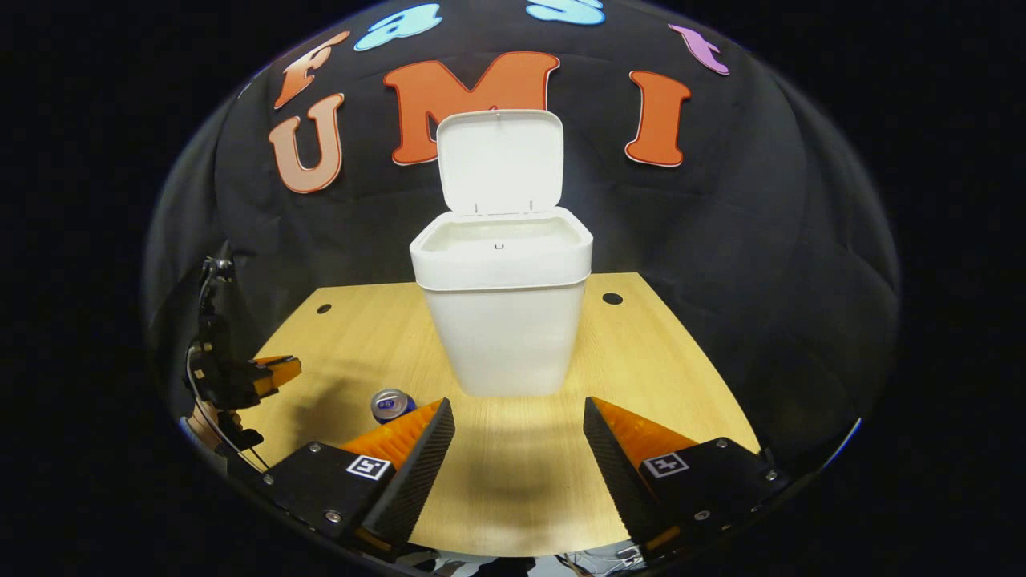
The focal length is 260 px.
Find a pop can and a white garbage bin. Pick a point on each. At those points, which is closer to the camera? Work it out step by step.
Pop can: at (393, 403), depth ≈ 26.6 cm
White garbage bin: at (500, 255), depth ≈ 24.0 cm
Depths: 24.0 < 26.6
Answer: white garbage bin
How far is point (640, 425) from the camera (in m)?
0.10
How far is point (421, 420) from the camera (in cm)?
11.7
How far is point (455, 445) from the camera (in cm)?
31.1
